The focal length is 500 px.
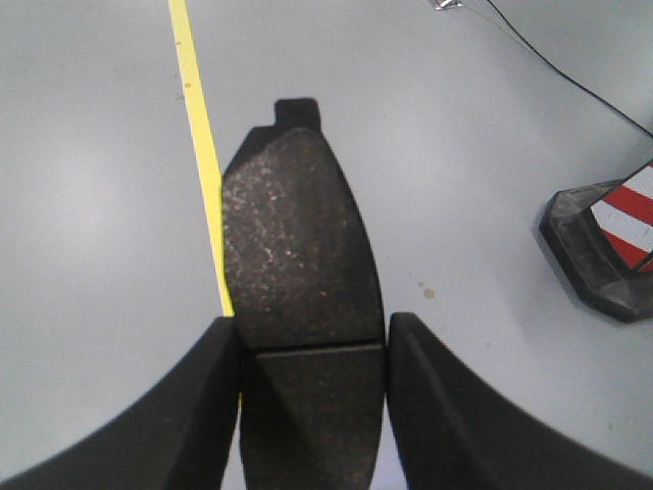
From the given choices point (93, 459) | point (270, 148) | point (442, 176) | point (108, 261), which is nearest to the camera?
point (93, 459)

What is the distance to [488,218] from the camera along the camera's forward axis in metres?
1.412

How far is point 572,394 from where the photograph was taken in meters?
1.170

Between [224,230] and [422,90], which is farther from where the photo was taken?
[422,90]

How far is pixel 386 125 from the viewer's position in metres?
1.333

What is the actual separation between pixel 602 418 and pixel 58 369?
1.196 metres

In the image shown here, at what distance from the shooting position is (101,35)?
1616 mm

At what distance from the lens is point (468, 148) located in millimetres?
1564

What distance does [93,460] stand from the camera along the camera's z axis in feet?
0.211

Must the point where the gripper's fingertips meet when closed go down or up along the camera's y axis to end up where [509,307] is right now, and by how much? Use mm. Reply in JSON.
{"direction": "down", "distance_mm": 119}

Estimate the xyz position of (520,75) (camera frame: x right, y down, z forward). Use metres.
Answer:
(0.723, -0.519, 1.772)

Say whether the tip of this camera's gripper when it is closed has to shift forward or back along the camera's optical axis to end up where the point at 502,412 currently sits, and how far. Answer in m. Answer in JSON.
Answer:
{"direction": "back", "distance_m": 0.043}

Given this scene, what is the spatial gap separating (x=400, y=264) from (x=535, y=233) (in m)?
0.447

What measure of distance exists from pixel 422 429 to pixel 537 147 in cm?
168.0

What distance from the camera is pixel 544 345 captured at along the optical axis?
117.8 centimetres

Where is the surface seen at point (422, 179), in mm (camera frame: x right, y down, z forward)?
(313, -127, 1449)

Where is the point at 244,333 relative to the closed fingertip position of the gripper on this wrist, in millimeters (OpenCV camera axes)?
(-17, -4, -3)

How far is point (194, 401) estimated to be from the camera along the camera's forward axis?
8.1cm

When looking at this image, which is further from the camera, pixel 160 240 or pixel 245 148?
pixel 160 240

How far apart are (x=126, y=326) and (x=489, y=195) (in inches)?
40.69

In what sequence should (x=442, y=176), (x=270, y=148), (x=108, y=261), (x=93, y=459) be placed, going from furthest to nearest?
(x=442, y=176)
(x=108, y=261)
(x=270, y=148)
(x=93, y=459)

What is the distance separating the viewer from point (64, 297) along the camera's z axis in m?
1.070

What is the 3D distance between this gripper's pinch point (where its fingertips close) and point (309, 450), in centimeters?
2.6

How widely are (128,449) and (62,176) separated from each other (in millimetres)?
1264

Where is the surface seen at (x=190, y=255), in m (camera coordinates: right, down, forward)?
(-0.300, 0.079, 1.222)

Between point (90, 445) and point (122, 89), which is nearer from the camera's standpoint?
point (90, 445)

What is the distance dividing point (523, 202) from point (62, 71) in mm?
1424
